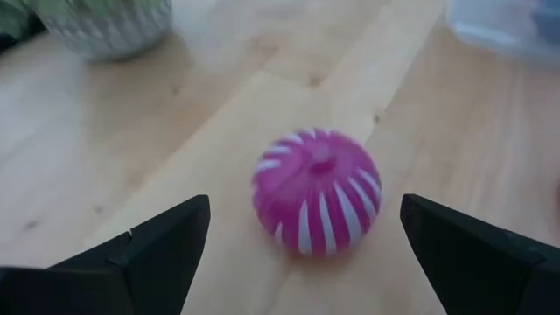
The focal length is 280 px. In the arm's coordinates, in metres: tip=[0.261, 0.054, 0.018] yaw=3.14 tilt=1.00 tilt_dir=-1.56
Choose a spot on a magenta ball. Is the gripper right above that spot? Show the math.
Magenta ball: at (317, 190)
Where the gripper would land: (308, 209)
Error right in the image: about 0.003 m
Error up in the image: about 0.004 m
Image right, in the arm's axes = (cos(yaw), sin(yaw)) = (cos(3.14), sin(3.14)) = (-1.000, 0.002)
Image up, in the arm's axes = (-sin(yaw), cos(yaw)) = (-0.002, -1.000)
Move = error right * image right + error up * image up = 0.003 * (-1.000, 0.002) + 0.004 * (-0.002, -1.000) = (-0.003, -0.004) m
Target = tip + move = (0.261, 0.054) + (-0.003, -0.004) = (0.258, 0.050) m
Length of the move = sqrt((-0.003)^2 + (-0.004)^2) = 0.005 m
Lined up (within 0.02 m)? 0.005 < 0.02, so yes
